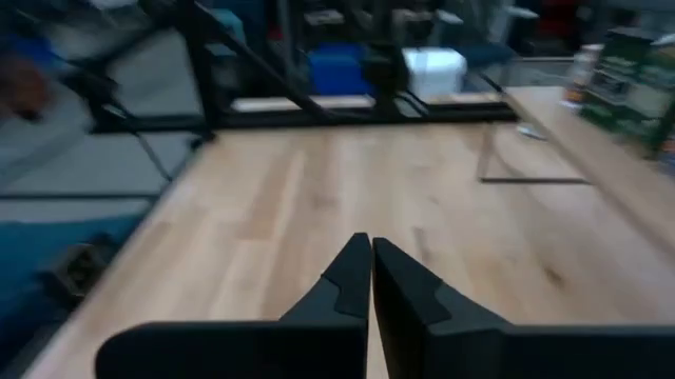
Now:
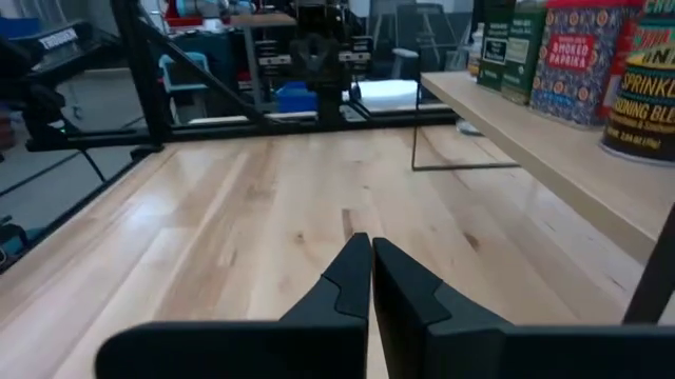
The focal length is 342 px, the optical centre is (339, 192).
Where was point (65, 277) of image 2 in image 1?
[158, 291]
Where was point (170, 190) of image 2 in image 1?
[234, 191]
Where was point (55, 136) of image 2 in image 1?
[110, 121]
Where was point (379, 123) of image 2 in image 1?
[437, 118]
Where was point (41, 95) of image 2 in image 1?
[100, 81]
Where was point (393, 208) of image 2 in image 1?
[466, 230]
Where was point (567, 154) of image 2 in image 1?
out of view
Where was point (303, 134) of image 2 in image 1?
[356, 126]
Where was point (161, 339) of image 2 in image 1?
on the gripper
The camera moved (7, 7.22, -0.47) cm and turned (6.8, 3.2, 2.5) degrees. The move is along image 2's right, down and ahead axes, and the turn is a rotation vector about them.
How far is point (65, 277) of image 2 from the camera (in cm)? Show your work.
Same point in image 1: (158, 291)
Lens distortion: small
With the camera's turn undone = (158, 291) rotated by (-6.8, -3.2, -2.5) degrees = (130, 350)
Disparity in y = 350 − 277 = 73 px
Pixels from centre = 350 − 192 = 158 px
Depth = (focal length × move down − pixels from centre × move ahead) ÷ disparity = (342 × 7.22 − 158 × (-0.47)) ÷ 73 = (2469.24 − (-74.26)) ÷ 73 = 2543.5 ÷ 73 = 34.8 cm
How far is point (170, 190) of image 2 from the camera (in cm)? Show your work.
Same point in image 1: (234, 191)
Lens distortion: small
With the camera's turn undone = (234, 191) rotated by (-6.8, -3.2, -2.5) degrees = (213, 237)
Disparity in y = 237 − 190 = 47 px
Pixels from centre = 237 − 192 = 45 px
Depth = (focal length × move down − pixels from centre × move ahead) ÷ disparity = (342 × 7.22 − 45 × (-0.47)) ÷ 47 = (2469.24 − (-21.15)) ÷ 47 = 2490.39 ÷ 47 = 53.0 cm
